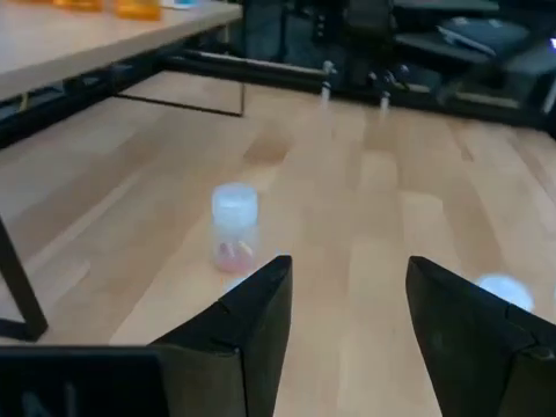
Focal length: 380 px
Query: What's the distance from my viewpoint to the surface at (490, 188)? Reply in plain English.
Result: I'd estimate 0.442 meters.
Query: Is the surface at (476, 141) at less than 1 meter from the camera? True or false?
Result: True.
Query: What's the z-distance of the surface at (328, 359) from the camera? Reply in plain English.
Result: It's 0.235 meters away.
